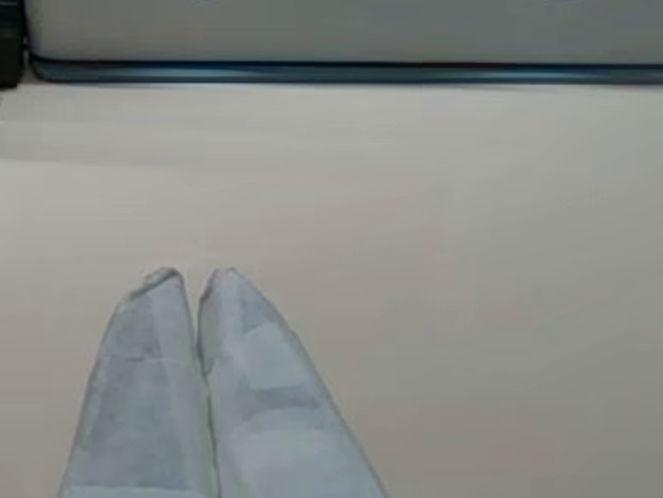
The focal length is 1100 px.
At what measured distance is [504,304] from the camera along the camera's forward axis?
37.5cm

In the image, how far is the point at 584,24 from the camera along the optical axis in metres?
0.485

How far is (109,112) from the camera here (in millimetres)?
434

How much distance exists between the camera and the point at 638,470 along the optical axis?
1.066 ft

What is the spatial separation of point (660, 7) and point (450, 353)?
207mm

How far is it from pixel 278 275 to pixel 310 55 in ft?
0.441

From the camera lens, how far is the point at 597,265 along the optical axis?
398 mm

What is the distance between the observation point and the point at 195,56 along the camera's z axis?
1.516ft

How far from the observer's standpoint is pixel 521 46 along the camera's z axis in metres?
0.486

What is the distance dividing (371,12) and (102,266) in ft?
0.552

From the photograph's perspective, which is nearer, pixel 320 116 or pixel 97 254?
pixel 97 254

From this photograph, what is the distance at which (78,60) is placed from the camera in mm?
457

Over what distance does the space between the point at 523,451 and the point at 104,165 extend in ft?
0.601

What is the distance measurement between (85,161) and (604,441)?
0.204 m

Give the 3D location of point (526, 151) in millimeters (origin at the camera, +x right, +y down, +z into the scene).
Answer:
(71, -36, 449)

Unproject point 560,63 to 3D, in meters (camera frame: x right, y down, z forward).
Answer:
(0.091, -0.075, 0.496)

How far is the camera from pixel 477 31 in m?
0.478

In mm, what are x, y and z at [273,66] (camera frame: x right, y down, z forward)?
(-26, -75, 473)

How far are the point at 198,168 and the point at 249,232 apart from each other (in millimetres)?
42
